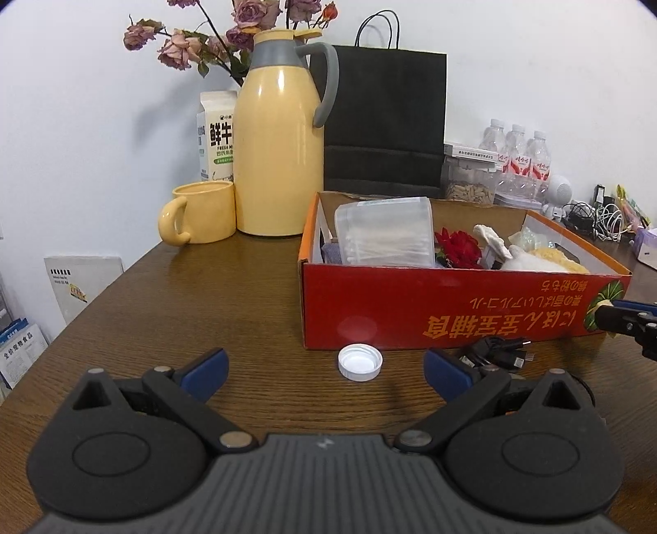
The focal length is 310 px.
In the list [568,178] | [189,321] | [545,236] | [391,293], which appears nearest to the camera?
[391,293]

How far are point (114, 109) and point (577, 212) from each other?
1249 mm

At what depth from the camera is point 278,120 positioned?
373 mm

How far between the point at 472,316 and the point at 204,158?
482 mm

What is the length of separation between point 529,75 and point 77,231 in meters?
1.357

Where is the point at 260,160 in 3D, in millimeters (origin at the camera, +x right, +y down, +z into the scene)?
(-91, -158, 397)

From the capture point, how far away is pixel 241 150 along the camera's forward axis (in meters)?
0.401

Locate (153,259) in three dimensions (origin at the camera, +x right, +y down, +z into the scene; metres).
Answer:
(-0.236, -0.020, 0.371)

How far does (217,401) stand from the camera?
17.6cm

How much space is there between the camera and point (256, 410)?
17.2 cm

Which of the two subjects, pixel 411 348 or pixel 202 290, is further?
pixel 202 290

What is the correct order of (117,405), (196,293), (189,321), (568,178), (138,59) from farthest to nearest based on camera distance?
(568,178)
(138,59)
(196,293)
(189,321)
(117,405)

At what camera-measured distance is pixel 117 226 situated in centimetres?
71.9

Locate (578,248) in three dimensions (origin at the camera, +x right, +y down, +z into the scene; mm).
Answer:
(311, -33, 284)

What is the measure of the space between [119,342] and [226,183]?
1.020 ft

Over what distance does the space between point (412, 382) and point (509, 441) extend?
148 millimetres

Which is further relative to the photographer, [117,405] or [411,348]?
[411,348]

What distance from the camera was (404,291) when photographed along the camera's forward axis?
0.641 feet

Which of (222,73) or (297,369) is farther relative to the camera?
(222,73)

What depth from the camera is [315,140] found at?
0.408 metres

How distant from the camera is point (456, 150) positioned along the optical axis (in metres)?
0.471

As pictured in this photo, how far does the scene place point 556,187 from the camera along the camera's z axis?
1.879 ft

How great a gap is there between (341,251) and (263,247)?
0.167m
